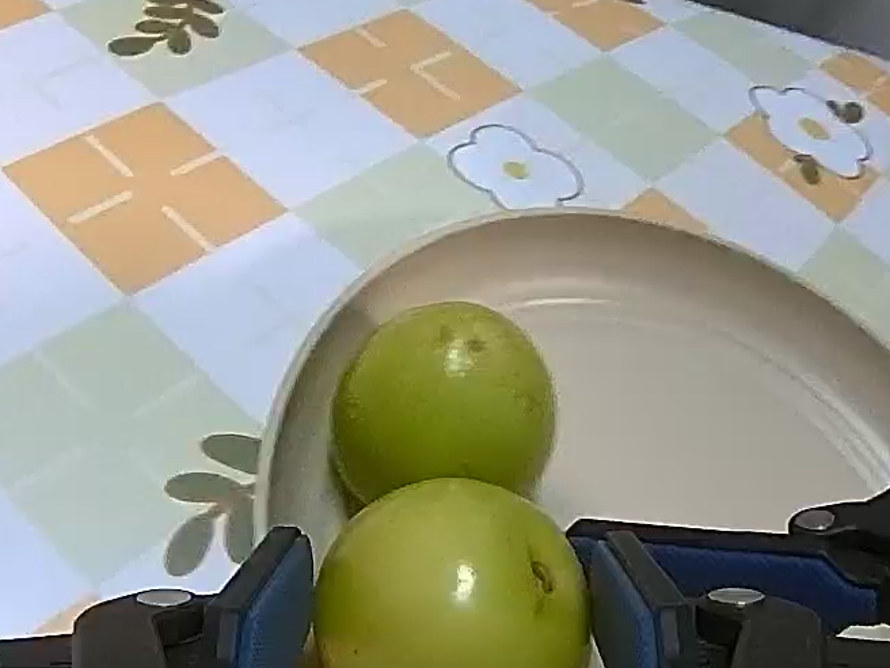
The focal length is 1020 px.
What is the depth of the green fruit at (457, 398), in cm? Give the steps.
True span ~ 4.2 cm
Edges: (332, 406), (553, 393)
Span in the image = sqrt((553 - 332)**2 + (406 - 393)**2) = 221 px
Depth = focal length * true span / span in the image = 1020 * 4.2 / 221 = 19.4 cm
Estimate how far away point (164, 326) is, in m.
0.230
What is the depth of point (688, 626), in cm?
11.0
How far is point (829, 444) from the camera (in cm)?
25.9
